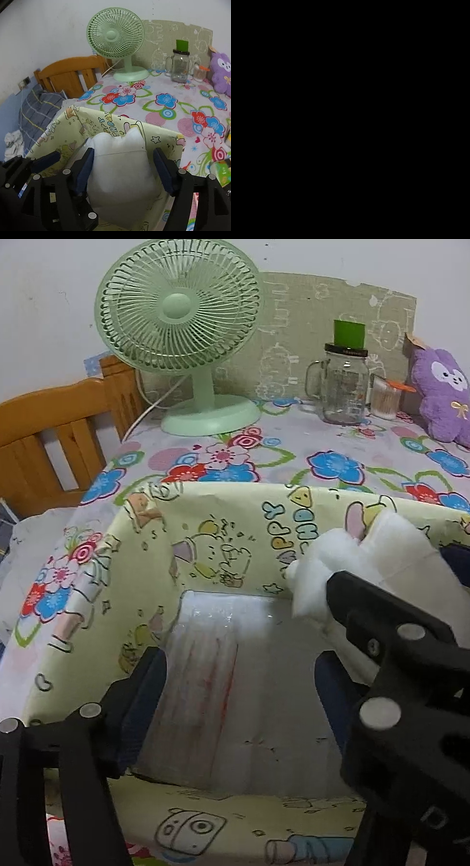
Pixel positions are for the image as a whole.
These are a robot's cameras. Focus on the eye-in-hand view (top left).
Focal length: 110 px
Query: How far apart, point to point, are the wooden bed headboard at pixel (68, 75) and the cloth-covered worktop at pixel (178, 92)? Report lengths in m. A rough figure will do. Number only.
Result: 0.78
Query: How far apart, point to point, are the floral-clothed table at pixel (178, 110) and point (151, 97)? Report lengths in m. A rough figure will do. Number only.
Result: 0.10
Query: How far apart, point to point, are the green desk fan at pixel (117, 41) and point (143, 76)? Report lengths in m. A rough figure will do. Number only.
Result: 0.20
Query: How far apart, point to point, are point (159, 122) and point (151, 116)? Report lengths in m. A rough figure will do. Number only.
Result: 0.03
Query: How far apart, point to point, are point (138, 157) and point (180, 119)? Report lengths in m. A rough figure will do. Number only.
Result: 0.20
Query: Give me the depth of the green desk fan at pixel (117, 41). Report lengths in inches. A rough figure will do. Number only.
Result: 12
